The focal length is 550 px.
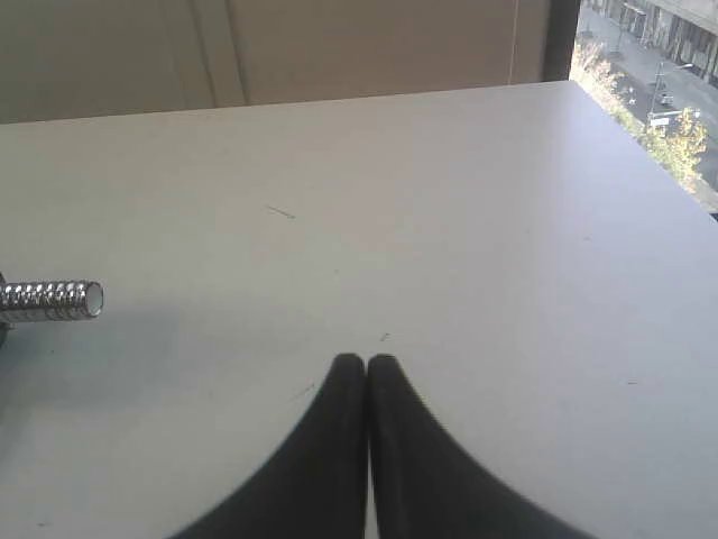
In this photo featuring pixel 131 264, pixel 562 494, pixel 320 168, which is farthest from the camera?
pixel 320 168

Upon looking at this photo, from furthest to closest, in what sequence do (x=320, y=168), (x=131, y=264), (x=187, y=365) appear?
(x=320, y=168), (x=131, y=264), (x=187, y=365)

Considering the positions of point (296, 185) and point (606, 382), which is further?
point (296, 185)

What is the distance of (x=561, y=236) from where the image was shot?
16.69 inches

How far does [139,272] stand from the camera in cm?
42.1

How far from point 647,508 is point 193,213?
39.3 centimetres

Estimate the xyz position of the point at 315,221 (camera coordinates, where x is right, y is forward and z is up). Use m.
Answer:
(-0.035, 0.463, 0.023)

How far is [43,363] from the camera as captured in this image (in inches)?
13.65

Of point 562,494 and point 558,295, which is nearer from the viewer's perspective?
point 562,494

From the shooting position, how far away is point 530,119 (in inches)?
24.08

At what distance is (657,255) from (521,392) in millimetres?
172

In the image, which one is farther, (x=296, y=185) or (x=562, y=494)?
(x=296, y=185)

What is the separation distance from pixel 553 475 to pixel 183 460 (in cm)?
18.1

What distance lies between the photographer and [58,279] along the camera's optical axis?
421 millimetres

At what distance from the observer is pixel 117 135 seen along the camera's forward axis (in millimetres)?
655

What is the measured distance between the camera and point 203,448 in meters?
0.287

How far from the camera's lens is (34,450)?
0.961ft

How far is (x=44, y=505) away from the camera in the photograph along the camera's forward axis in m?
0.266

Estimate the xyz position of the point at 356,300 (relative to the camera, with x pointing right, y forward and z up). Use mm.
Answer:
(-1, 376, -35)

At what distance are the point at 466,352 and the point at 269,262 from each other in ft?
0.550

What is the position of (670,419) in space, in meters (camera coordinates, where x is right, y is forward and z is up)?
(0.159, 0.284, -0.086)

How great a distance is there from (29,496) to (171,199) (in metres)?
0.295

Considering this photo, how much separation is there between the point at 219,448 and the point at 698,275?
1.063ft
